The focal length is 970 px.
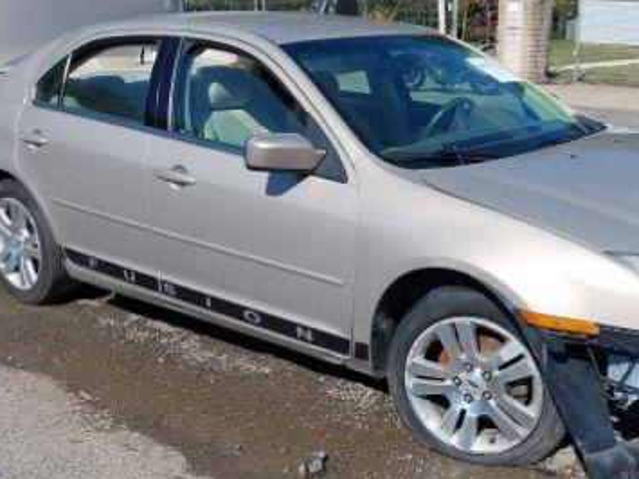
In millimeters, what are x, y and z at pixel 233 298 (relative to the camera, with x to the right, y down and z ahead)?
(-380, 260, 4353)

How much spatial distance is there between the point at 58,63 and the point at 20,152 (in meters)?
0.51

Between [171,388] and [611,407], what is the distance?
2.02m

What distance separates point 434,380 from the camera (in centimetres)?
368

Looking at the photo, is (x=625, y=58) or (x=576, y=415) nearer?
(x=576, y=415)

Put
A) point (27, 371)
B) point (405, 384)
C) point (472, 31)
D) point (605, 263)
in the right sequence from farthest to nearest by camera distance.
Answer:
point (472, 31) → point (27, 371) → point (405, 384) → point (605, 263)

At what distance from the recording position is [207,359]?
482 centimetres

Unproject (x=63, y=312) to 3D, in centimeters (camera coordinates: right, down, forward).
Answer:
(-142, 41, 558)

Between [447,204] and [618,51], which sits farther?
[618,51]

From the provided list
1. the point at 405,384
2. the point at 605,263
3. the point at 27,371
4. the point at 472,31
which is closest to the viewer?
the point at 605,263

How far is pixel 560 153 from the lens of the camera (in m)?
4.11

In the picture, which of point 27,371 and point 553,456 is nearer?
point 553,456

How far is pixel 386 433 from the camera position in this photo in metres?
3.96

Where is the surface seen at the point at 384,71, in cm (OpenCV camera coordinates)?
(30, -77, 447)

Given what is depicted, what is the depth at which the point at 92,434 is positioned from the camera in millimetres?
4085

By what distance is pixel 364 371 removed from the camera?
3957mm

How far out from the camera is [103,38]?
16.8ft

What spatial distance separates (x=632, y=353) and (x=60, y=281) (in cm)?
338

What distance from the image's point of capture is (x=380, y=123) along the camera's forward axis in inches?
161

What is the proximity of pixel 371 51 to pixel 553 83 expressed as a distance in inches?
598

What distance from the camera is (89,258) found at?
203 inches

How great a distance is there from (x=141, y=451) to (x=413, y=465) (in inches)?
42.9

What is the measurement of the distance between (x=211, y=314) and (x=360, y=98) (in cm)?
121
